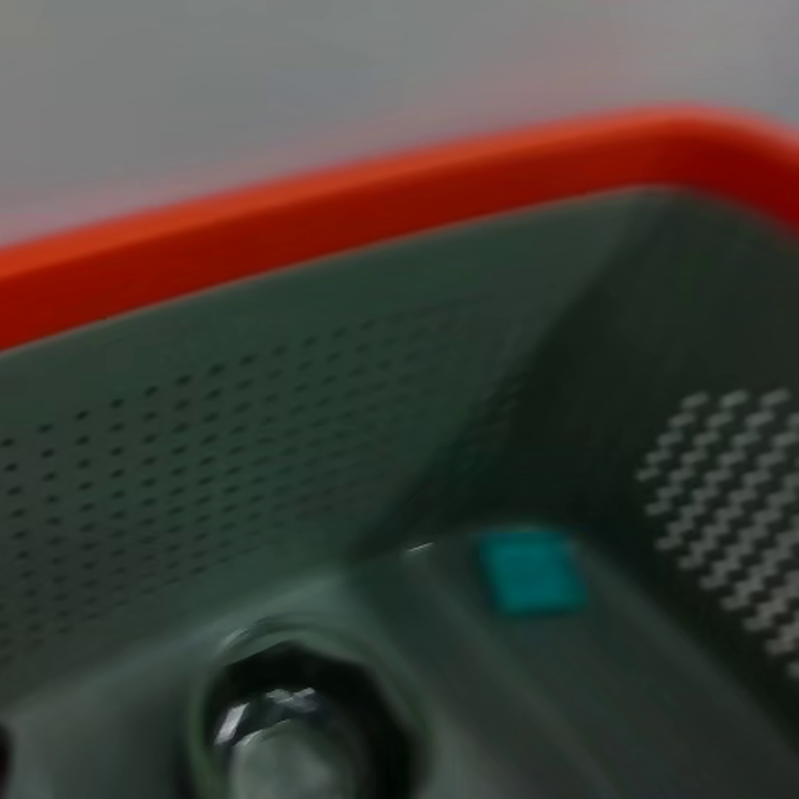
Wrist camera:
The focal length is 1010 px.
- I'm wondering whether the teal block is less wide than 20 millimetres. True or false?
- false
- what depth is the teal block at
No need to be exact.
- 398 millimetres
- Tell me the distance between the camera and the teacup. No need to be exact.
- 339 millimetres
